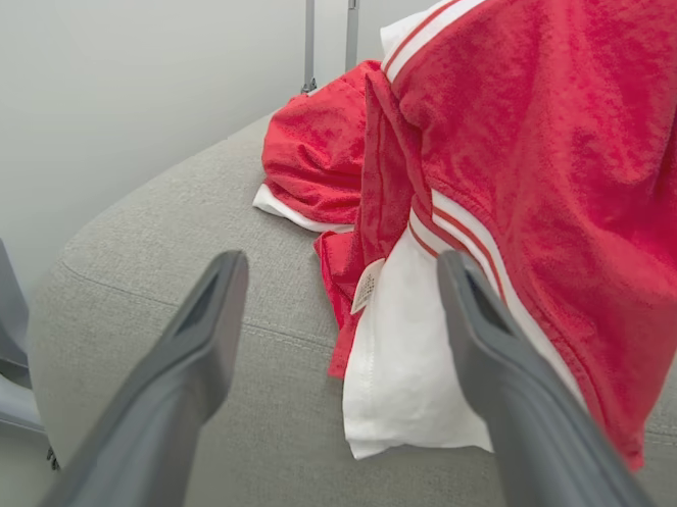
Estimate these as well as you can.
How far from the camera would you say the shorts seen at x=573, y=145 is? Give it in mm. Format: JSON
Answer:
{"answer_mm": 182}
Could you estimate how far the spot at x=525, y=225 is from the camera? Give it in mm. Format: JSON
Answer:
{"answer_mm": 188}
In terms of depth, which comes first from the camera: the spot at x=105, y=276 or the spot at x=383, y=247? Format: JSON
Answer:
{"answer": "spot at x=383, y=247"}
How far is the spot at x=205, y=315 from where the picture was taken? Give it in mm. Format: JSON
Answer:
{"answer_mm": 88}
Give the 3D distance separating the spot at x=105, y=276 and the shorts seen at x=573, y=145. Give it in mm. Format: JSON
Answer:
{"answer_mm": 330}
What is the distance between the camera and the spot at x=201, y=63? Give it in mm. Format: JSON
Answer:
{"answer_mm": 947}
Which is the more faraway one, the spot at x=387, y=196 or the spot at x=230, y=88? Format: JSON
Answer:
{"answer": "spot at x=230, y=88"}
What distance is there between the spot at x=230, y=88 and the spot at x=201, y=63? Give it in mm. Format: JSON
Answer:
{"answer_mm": 126}
